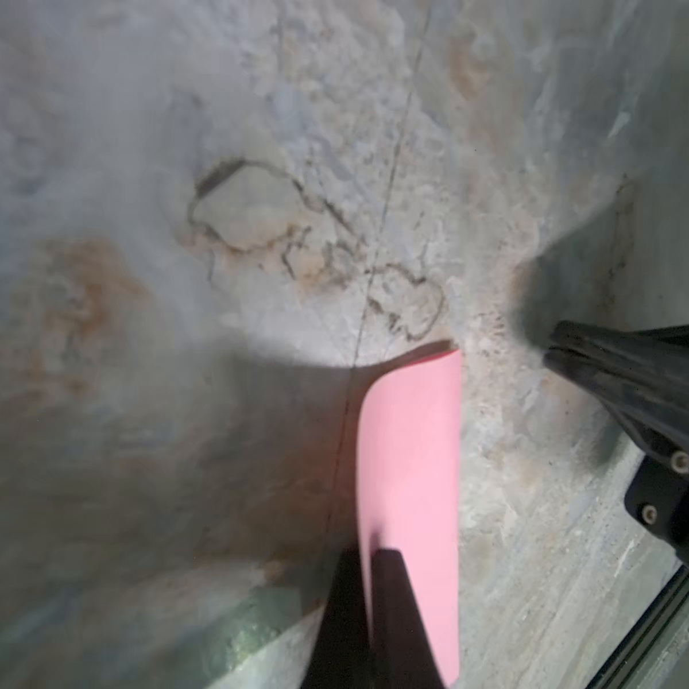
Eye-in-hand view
| Cam view up-or-down from the tool axis for the pink paper at [409, 426] | up |
| left/right shift for the pink paper at [409, 426] (meters) | 0.009 to the right |
| end effector approach offset of the pink paper at [409, 426] (meters) | 0.014 |
